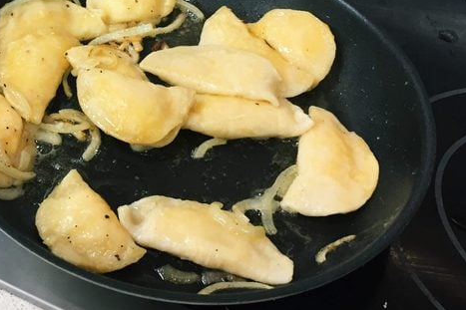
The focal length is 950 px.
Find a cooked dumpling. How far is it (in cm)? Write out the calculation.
Position in the image: (206, 236)
Edges: (120, 206), (291, 268)
Span in the image = √((291 - 120)² + (268 - 206)²) = 182 px
Real span ≈ 10.7 cm
Depth = focal length × real span / span in the image = 950 × 10.7 / 182 = 55.9 cm
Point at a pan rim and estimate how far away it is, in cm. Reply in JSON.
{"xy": [235, 294], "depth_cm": 50.3}
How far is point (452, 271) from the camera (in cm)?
55.9
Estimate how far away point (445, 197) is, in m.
0.595
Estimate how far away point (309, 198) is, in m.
0.580
